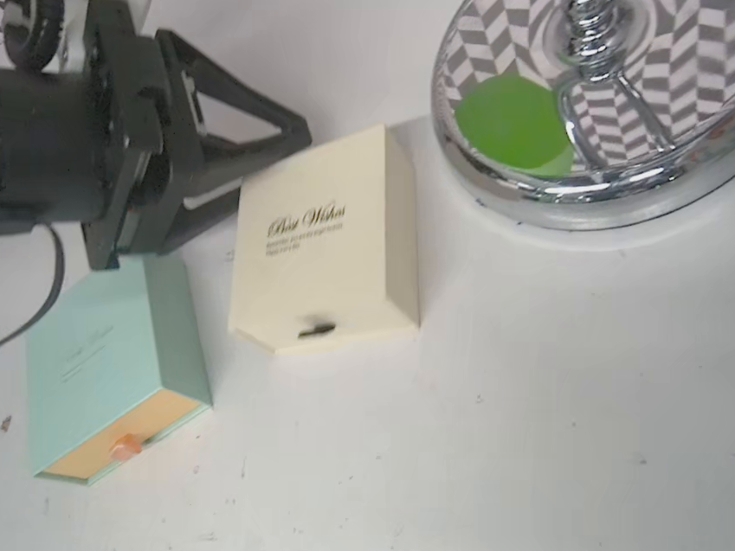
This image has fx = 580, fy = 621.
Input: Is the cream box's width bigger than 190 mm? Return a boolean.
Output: False
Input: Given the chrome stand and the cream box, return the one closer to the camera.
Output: The chrome stand
